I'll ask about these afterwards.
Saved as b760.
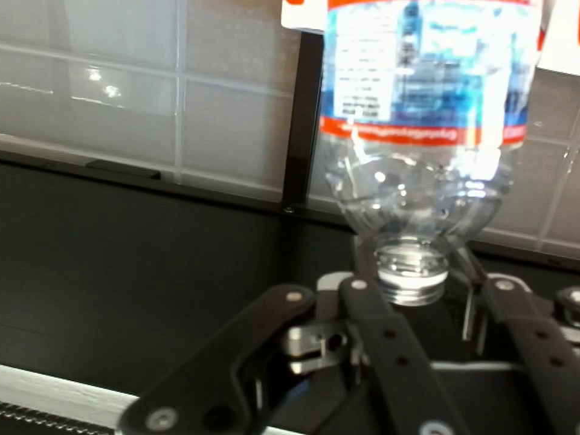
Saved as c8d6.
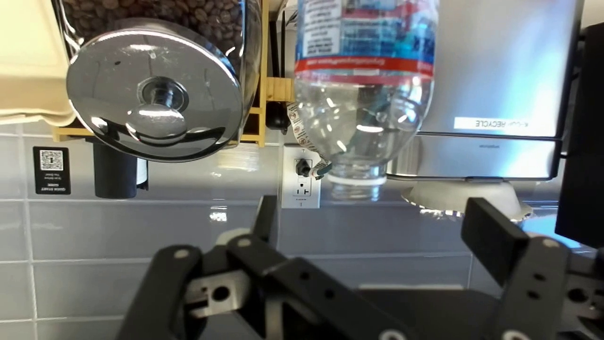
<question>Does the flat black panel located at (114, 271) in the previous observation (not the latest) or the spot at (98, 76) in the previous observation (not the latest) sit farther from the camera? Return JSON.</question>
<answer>{"answer": "spot at (98, 76) in the previous observation (not the latest)"}</answer>
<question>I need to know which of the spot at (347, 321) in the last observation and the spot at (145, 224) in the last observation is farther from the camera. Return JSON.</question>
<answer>{"answer": "spot at (145, 224) in the last observation"}</answer>
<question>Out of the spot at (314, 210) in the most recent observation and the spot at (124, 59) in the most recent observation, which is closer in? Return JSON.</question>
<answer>{"answer": "spot at (124, 59) in the most recent observation"}</answer>
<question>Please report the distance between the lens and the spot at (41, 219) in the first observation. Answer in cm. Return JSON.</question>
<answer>{"answer_cm": 37.8}</answer>
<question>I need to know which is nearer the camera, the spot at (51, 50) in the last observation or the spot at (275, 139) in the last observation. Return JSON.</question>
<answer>{"answer": "spot at (51, 50) in the last observation"}</answer>
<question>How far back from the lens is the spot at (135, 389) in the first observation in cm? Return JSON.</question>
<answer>{"answer_cm": 21.5}</answer>
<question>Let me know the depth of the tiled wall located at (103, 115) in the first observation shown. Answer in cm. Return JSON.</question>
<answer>{"answer_cm": 50.4}</answer>
